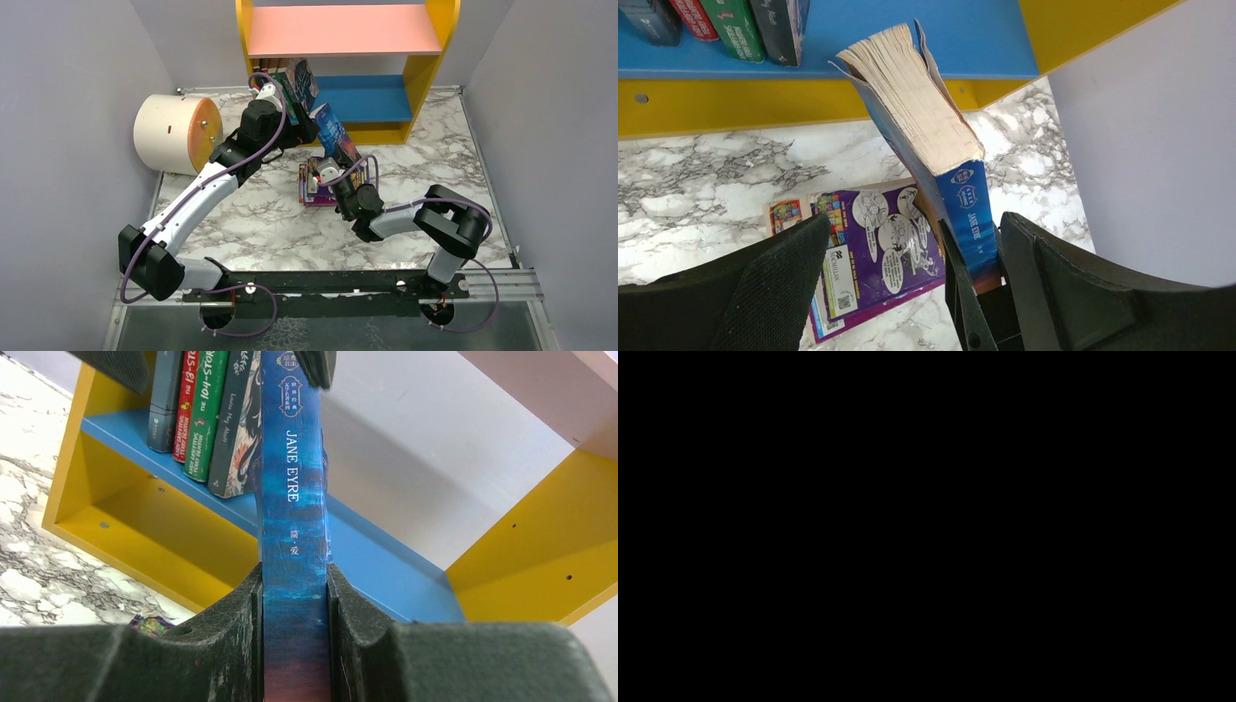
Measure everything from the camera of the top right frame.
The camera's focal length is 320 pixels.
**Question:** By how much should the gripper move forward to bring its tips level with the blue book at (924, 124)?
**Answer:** 0.037 m

